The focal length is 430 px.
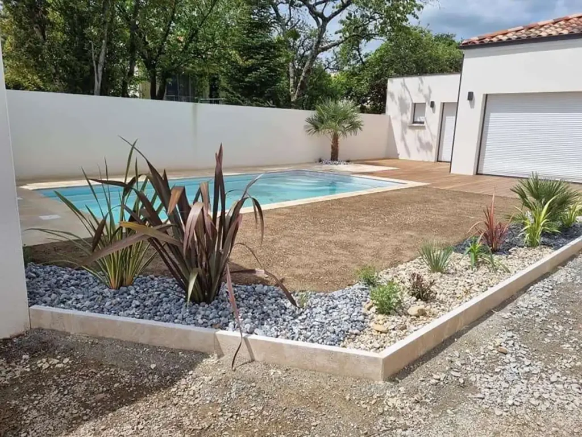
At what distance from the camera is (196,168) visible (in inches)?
567

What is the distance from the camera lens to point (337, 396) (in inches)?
106

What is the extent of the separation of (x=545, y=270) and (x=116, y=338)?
4.81m

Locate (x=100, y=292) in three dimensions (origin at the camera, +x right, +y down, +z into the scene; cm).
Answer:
(-165, 64, 375)

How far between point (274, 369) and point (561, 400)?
1.86 metres

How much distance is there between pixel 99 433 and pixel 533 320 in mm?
3597

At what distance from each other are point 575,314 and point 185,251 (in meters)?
3.62

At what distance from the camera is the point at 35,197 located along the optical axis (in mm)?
8516

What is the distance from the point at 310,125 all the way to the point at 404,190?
782 cm

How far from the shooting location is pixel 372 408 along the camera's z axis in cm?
261

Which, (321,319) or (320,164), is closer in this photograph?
(321,319)

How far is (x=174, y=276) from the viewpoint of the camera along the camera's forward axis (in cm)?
365

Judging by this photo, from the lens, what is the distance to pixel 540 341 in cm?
352

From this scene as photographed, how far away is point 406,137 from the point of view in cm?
2073

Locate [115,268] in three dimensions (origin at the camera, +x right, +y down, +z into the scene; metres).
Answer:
(-1.53, 0.44, 3.76)

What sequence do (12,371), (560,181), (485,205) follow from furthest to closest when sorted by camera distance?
(485,205)
(560,181)
(12,371)

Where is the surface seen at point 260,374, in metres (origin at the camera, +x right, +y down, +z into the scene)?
(-0.21, 1.05, 2.91)

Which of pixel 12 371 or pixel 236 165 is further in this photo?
pixel 236 165

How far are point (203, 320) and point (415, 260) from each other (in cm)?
296

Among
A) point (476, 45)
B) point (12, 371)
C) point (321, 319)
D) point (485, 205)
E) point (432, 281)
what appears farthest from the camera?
point (476, 45)

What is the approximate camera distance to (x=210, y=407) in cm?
255

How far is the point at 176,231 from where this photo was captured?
351 cm

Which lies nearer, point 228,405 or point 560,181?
point 228,405
